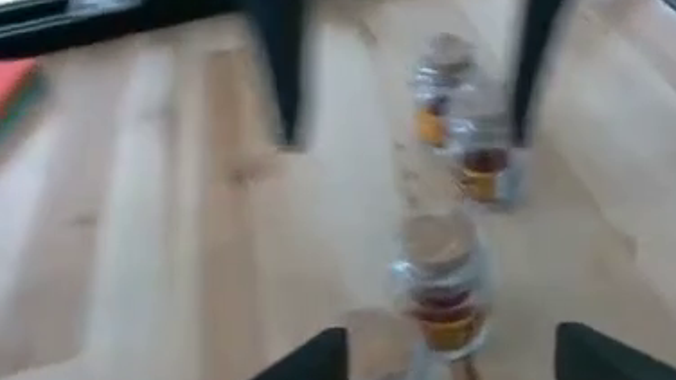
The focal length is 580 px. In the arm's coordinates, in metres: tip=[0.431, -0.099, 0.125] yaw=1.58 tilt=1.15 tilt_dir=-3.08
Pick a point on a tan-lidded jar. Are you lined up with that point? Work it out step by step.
Tan-lidded jar: pixel (389, 361)
Going straight down, the gripper lands: below the picture
Error right in the picture ≈ -0.020 m
Error up in the picture ≈ 0.043 m
Picture right, in the arm's axes = (cos(yaw), sin(yaw)) = (cos(1.58), sin(1.58)) = (-0.009, 1.000)
Picture up, in the arm's axes = (-sin(yaw), cos(yaw)) = (-1.000, -0.009)
Move = error right × picture right + error up × picture up = -0.020 × (-0.009, 1.000) + 0.043 × (-1.000, -0.009) = (-0.043, -0.020) m
Target = tip + move = (0.431, -0.099) + (-0.043, -0.020) = (0.388, -0.119) m
Length of the move = √((-0.043)² + (-0.020)²) = 0.047 m
Lined up (within 0.02 m)? 0.047 ≥ 0.02, so no
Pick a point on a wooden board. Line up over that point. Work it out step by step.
Wooden board: pixel (153, 249)
Going straight down, the gripper lands: below the picture
Error right in the picture ≈ -0.157 m
Error up in the picture ≈ 0.159 m
Picture right, in the arm's axes = (cos(yaw), sin(yaw)) = (cos(1.58), sin(1.58)) = (-0.009, 1.000)
Picture up, in the arm's axes = (-sin(yaw), cos(yaw)) = (-1.000, -0.009)
Move = error right × picture right + error up × picture up = -0.157 × (-0.009, 1.000) + 0.159 × (-1.000, -0.009) = (-0.158, -0.158) m
Target = tip + move = (0.431, -0.099) + (-0.158, -0.158) = (0.273, -0.257) m
Length of the move = √((-0.158)² + (-0.158)²) = 0.223 m
Lined up already (within 0.02 m)? 0.223 ≥ 0.02, so no
